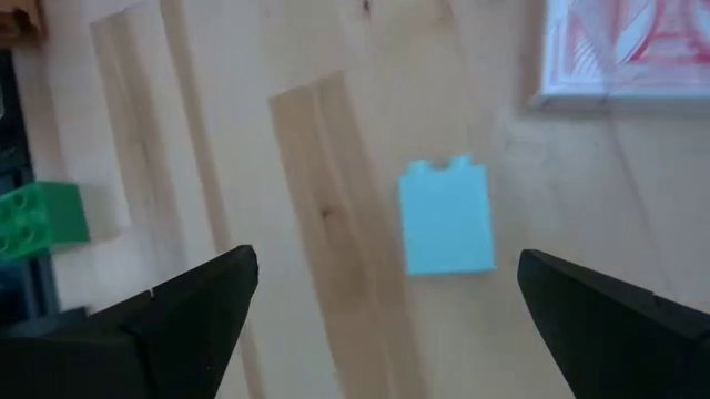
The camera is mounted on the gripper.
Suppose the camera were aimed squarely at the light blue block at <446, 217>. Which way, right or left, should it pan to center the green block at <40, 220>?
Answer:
Left
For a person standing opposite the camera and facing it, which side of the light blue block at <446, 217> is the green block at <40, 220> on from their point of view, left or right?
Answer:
Right
